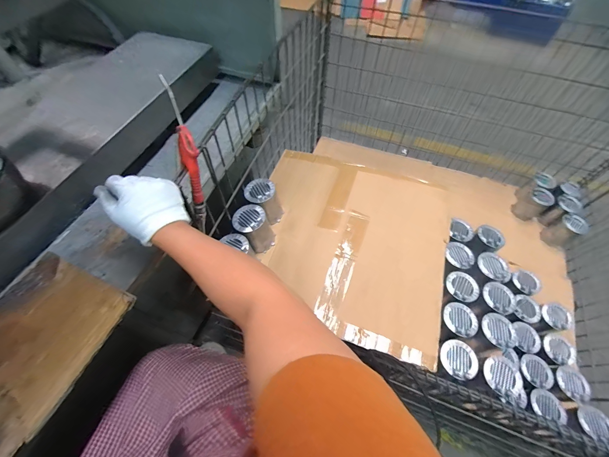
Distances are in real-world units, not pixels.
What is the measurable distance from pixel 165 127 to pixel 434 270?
79.9 cm

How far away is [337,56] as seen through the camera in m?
1.076

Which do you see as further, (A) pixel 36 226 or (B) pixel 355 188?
(B) pixel 355 188

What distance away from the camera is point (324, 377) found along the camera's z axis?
0.174 meters

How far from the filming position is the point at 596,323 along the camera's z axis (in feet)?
2.986

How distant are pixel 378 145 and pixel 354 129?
0.139 m

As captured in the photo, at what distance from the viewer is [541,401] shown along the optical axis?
727mm

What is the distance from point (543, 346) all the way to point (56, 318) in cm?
117.6

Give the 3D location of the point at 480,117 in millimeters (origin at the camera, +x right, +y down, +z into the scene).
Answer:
(693, -436, 1078)

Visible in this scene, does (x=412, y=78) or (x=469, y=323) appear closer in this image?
(x=469, y=323)

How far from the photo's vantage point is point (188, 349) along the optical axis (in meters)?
0.597

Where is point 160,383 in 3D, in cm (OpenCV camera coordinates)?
(-27.9, 29.9, 53.0)

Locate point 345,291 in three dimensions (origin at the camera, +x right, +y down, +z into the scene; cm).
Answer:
(10.8, 16.7, 72.5)

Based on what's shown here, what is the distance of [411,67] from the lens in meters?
1.025

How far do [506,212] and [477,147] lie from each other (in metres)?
0.309

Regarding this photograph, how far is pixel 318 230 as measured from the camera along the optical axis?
0.791 m

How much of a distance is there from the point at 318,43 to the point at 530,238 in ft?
3.715

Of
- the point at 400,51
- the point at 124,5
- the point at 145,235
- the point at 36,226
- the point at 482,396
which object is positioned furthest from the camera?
the point at 400,51

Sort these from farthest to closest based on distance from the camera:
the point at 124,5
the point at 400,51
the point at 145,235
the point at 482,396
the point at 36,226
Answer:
the point at 400,51 → the point at 124,5 → the point at 482,396 → the point at 36,226 → the point at 145,235

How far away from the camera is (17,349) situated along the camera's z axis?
1.329ft

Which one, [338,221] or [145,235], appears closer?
[145,235]

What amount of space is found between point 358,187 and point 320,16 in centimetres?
56.7

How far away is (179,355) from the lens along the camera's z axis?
576 mm
